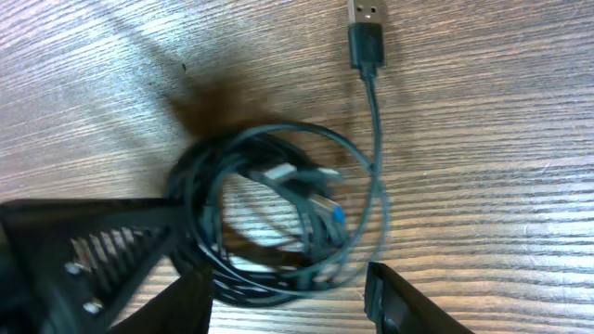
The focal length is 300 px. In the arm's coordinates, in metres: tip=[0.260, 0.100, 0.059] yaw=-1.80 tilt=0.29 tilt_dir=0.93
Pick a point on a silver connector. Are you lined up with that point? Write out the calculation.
Silver connector: at (366, 13)
Going straight down, the gripper lands at: (330, 192)
Gap right in the picture ~ 0.013 m
Gap up in the picture ~ 0.085 m
Picture right, in the arm's axes = (cos(yaw), sin(yaw)) = (cos(-1.80), sin(-1.80)) = (-0.227, -0.974)
Picture up, in the arm's axes = (-sin(yaw), cos(yaw)) = (0.974, -0.227)
Move = gap right * picture right + gap up * picture up = 0.013 * (-0.227, -0.974) + 0.085 * (0.974, -0.227) = (0.080, -0.032) m
Goal = tip + move = (0.260, 0.100) + (0.080, -0.032) = (0.340, 0.068) m
Length of the move = sqrt(0.080**2 + (-0.032)**2) = 0.086 m
Lined up (within 0.02 m)? 0.086 >= 0.02, so no
